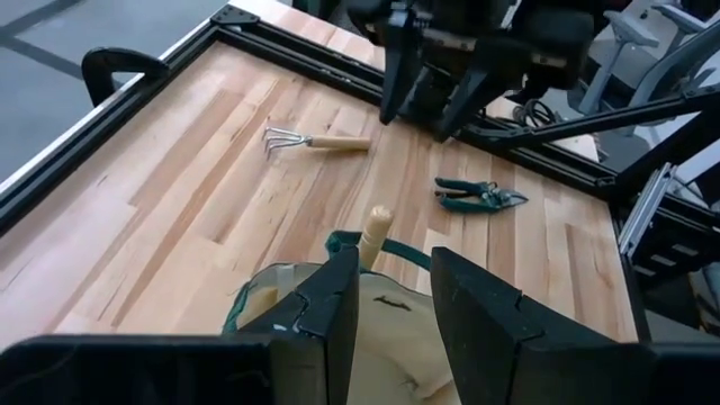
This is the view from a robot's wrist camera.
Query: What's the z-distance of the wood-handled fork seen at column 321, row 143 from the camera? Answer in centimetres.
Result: 50.8 cm
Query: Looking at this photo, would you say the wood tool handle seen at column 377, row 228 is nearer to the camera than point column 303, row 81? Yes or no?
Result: Yes
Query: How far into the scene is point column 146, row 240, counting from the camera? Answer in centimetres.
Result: 37.9 cm
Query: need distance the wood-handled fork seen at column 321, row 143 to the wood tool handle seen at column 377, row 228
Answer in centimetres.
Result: 28.7 cm
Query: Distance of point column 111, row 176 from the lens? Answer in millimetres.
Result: 408 mm
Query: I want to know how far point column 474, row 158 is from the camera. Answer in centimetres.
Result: 61.0 cm
